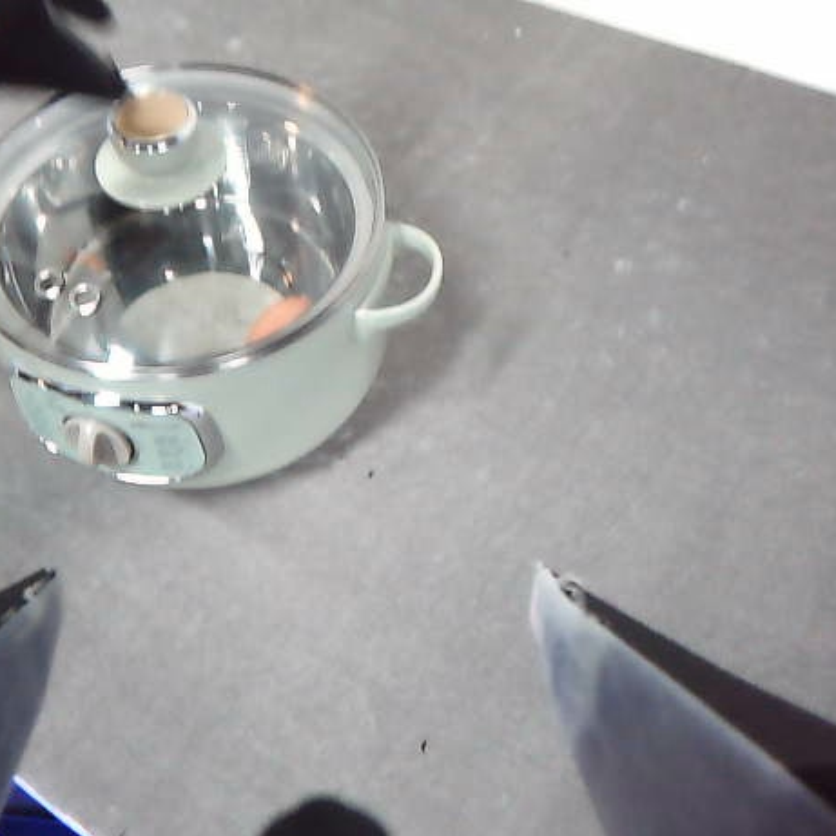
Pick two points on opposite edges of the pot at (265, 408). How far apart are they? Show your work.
Physical span ≈ 24.5 cm
Edges: (12, 390), (371, 146)
Apparent span = √((371 - 12)² + (390 - 146)²) = 434 px
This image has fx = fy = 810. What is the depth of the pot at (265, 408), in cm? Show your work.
Distance = focal length × physical span / apparent span = 810 × 24.5 / 434 = 45.7 cm
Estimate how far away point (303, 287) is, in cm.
55.4
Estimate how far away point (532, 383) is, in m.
0.550
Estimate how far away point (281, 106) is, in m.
0.489
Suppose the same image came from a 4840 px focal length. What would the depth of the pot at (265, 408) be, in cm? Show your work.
Distance = focal length × physical span / apparent span = 4840 × 24.5 / 434 = 273.2 cm
